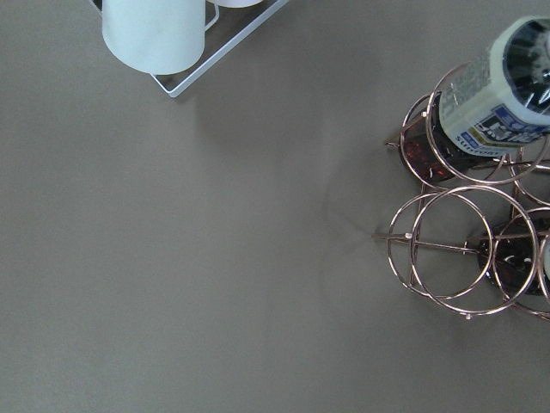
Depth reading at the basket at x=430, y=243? About 37.8 cm.
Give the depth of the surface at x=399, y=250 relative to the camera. About 38.2 cm.
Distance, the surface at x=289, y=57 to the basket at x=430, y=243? About 22.4 cm.
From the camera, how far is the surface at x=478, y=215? About 38.2 cm.
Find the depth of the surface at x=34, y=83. About 38.8 cm.
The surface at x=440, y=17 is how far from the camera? About 38.8 cm.
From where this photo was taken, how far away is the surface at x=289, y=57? About 38.7 cm.
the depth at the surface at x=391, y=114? About 38.5 cm.
